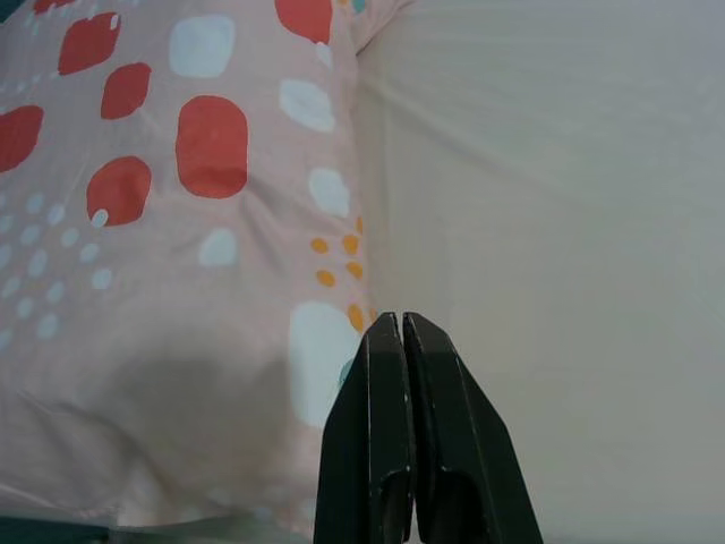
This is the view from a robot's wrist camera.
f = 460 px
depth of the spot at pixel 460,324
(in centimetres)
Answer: 36.5cm
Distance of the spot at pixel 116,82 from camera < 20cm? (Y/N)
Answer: N
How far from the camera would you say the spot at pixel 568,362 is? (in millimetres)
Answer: 348mm
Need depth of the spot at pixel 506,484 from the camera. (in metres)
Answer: 0.068m
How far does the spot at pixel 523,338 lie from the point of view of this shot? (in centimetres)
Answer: 35.8cm
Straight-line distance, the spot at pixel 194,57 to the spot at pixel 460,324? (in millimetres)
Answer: 275mm
